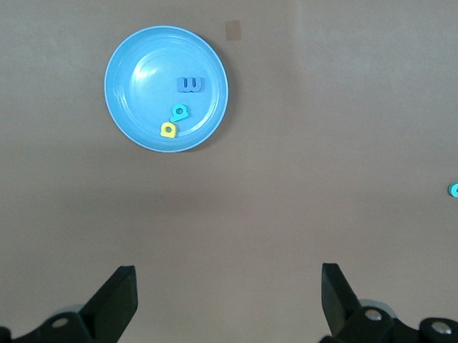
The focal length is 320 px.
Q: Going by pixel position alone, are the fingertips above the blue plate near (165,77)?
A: No.
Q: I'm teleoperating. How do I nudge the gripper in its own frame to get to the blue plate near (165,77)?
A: Left: 12.9 centimetres / up: 15.3 centimetres / forward: 36.3 centimetres.
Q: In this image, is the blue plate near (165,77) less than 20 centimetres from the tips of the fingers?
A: No.
